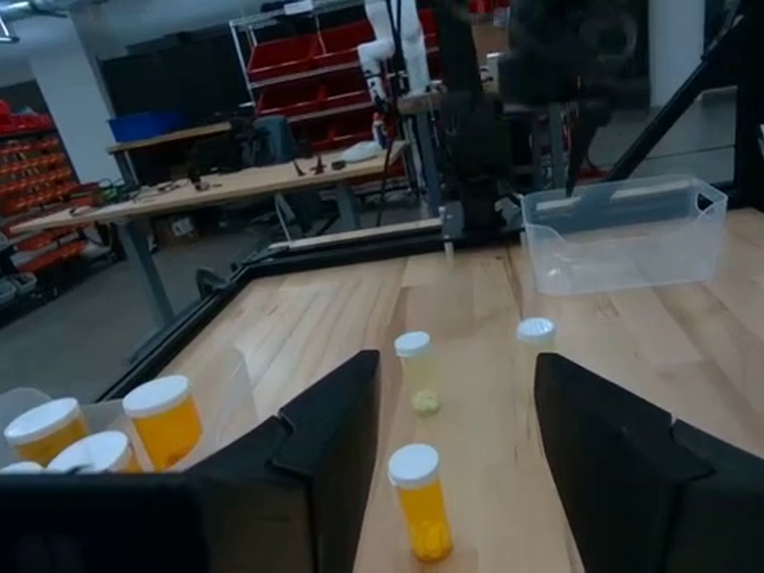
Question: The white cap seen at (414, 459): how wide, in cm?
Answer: Approximately 2.6 cm.

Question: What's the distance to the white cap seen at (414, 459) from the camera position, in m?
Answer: Approximately 0.268 m.

